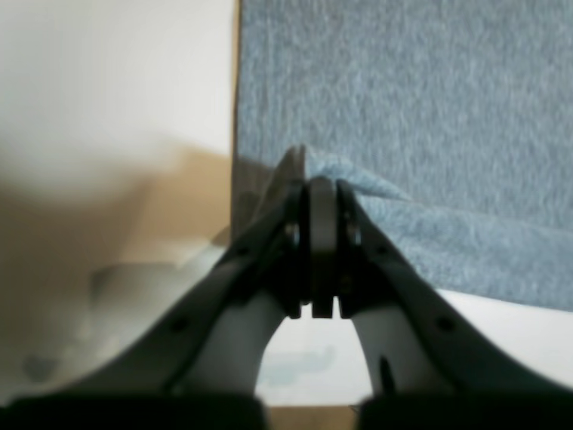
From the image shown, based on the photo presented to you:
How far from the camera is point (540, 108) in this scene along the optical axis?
0.671 ft

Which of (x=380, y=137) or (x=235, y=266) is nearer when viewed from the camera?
(x=235, y=266)

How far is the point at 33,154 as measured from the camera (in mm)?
201

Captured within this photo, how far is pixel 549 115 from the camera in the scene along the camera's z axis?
0.672 feet

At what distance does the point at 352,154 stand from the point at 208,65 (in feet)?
0.332

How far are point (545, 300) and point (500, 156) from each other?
107 mm

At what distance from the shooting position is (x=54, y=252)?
204 mm

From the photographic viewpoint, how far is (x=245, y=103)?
196 millimetres

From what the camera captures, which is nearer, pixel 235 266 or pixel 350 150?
pixel 235 266

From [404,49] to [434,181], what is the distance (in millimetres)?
86

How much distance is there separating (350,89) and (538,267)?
0.176 metres

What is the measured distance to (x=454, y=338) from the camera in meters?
0.058

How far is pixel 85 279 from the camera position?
8.04 inches

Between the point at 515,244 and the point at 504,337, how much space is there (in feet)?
0.224

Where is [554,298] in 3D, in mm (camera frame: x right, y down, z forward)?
(189, 59, 209)

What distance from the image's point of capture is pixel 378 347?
8.1cm

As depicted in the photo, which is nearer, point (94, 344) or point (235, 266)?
point (235, 266)

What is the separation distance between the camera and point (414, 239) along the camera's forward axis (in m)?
0.190

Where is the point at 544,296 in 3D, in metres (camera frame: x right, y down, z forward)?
(0.180, 0.057, 0.209)

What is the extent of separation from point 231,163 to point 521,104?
0.640ft

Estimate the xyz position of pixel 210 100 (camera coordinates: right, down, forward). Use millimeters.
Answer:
(-45, -68, 199)
